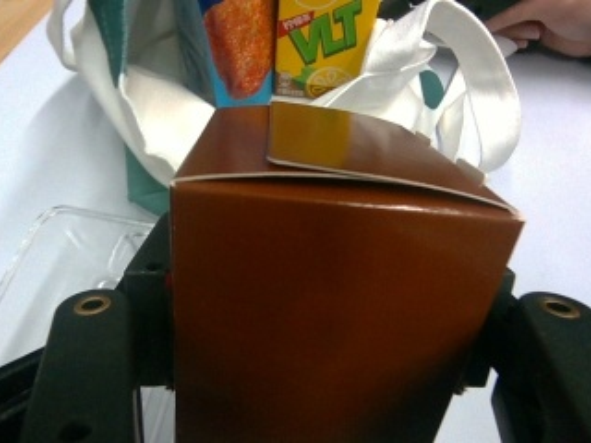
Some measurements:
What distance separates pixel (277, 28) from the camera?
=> 0.269 m
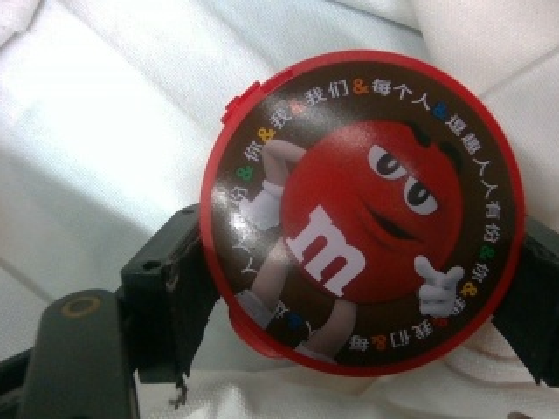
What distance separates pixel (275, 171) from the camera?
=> 0.079 m
